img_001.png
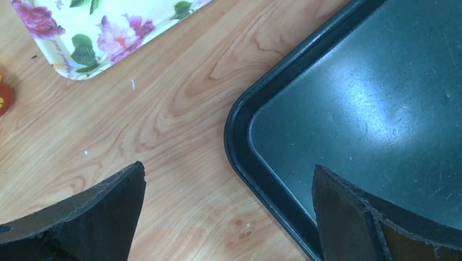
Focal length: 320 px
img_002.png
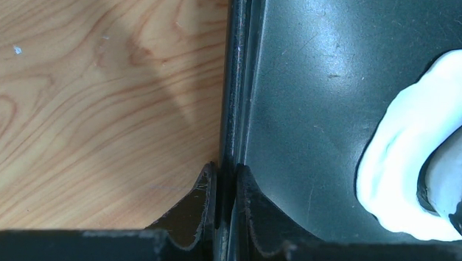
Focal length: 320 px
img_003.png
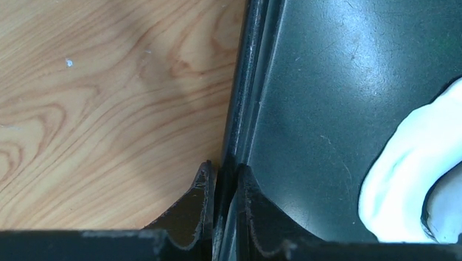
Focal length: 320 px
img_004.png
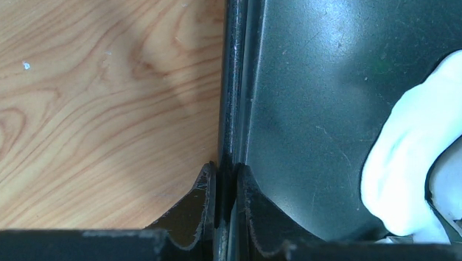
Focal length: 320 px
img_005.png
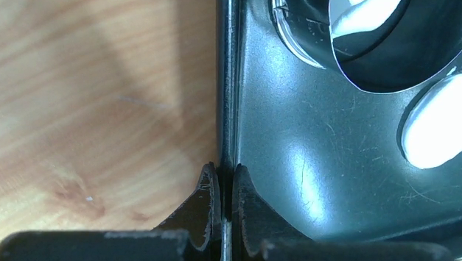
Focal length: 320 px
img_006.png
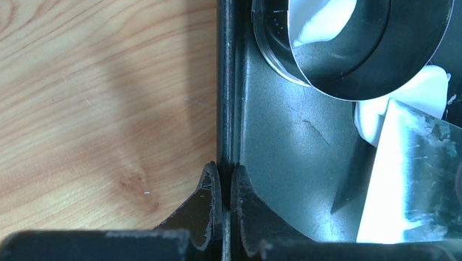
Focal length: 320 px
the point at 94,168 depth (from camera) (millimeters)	152
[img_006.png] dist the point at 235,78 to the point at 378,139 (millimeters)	83
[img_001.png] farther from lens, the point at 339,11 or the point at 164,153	point at 164,153
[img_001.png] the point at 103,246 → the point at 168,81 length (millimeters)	150
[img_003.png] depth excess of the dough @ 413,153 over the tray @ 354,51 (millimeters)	21
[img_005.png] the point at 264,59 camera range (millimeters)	135
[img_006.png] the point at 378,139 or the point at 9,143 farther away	point at 378,139
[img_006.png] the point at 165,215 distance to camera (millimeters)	168
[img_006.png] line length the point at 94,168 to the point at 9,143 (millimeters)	38
